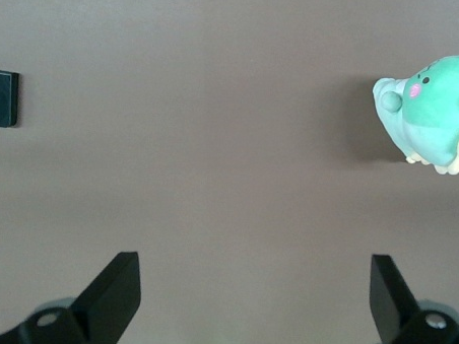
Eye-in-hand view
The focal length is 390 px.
Find the gripper-frame vertical offset from the pointing axis to the plush dinosaur at (439, 114). (in cm) Tell me briefly. A correction of 3.7 cm up.
What is the depth gap between the gripper fingertips and the plush dinosaur at (439, 114), along the approach direction only? (in cm) Tell me briefly. The plush dinosaur at (439, 114): 26.1 cm.
What's the lateral misalignment of the plush dinosaur at (439, 114) relative to the jaws? (in cm) Tell me briefly. Roughly 17.9 cm right for the plush dinosaur at (439, 114).
